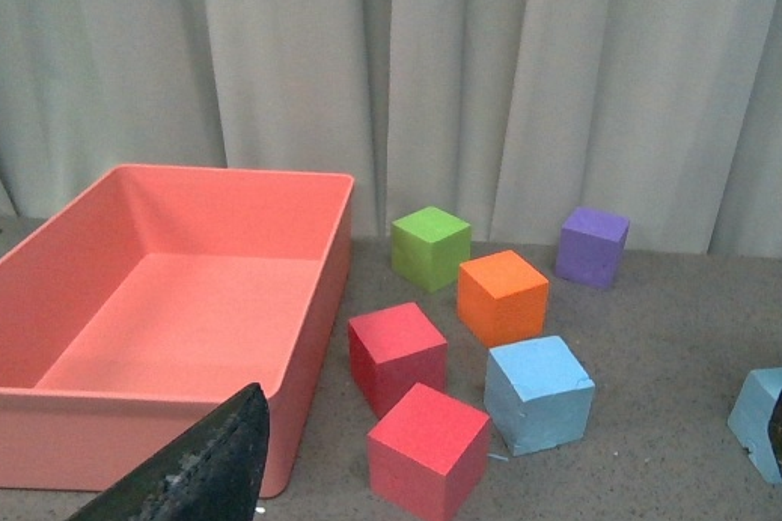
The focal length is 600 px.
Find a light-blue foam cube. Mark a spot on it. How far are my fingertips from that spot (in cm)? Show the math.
Where the fingertips would meet: at (519, 407), depth ≈ 10.2 cm
Light-blue foam cube: at (538, 401), depth ≈ 42.4 cm
Forward = object depth − fingertip depth = 42.4 − 10.2 = 32.2 cm
Right of the fingertips ≈ 4.6 cm
Down from the fingertips ≈ 5.4 cm
Total distance = √(forward² + right² + down²) = √(32.2² + 4.6² + 5.4²) = 33.0 cm
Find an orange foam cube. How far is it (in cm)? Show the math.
Location: (500, 292)
Edge pixels: (458, 309), (547, 286)
Apparent size = √((547 − 458)² + (309 − 286)²) = 92 px
True size ≈ 8.9 cm
Distance from the camera = focal length × true size ÷ apparent size = 600 × 8.9 ÷ 92 = 58.0 cm
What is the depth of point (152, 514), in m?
0.07
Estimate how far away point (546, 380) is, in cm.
43.7
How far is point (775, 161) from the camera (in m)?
0.68
